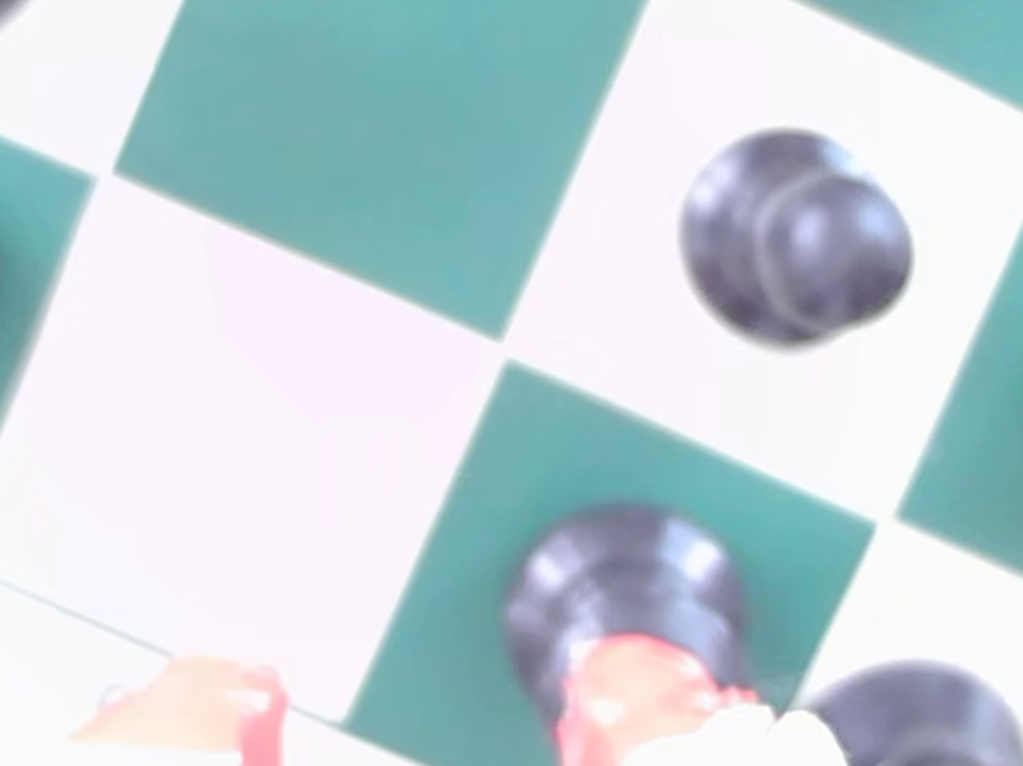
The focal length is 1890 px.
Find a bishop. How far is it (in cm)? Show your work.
Position in the image: (627, 576)
Edges: (503, 628), (737, 581)
Apparent size = √((737 - 503)² + (628 - 581)²) = 239 px
Actual size ≈ 2.0 cm
Distance from the camera = focal length · actual size / apparent size = 1890 · 2.0 / 239 = 15.8 cm
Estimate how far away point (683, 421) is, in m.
0.16
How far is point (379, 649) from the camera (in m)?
0.16
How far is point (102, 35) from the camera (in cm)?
15.9
